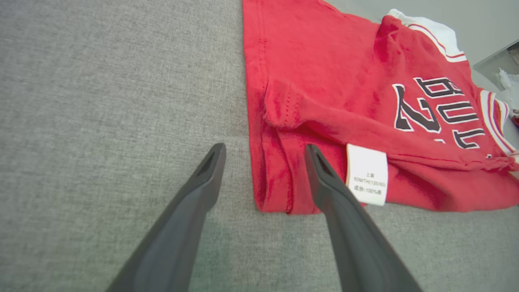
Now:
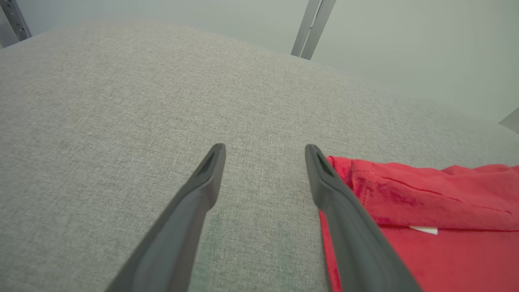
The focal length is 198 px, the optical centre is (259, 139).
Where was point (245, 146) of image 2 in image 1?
[151, 190]
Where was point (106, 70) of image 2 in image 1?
out of view
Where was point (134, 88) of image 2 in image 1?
out of view
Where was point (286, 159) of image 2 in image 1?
[231, 204]
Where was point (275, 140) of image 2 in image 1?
hidden
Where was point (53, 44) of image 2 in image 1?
out of view
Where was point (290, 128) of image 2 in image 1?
[242, 130]
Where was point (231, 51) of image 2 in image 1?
out of view
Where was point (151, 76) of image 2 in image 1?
out of view
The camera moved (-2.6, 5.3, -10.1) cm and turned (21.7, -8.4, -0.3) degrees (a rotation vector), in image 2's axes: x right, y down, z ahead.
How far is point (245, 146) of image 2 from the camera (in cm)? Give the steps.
In image 1: (151, 190)
Lens distortion: small
Corrected for the turn = (151, 190) rotated by (-21.7, 8.4, 0.3) degrees = (170, 275)
Shift in y = 275 − 146 = 129 px
Pixels from centre = 275 − 139 = 136 px
Depth = (focal length × move down − pixels from centre × move ahead) / shift = (198 × 5.3 − 136 × (-10.1)) / 129 = (1049.4 − (-1373.6)) / 129 = 2423 / 129 = 18.8 cm
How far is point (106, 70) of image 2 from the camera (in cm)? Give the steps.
In image 1: out of view, so can't triangulate
Depth ≈ 22.0 cm
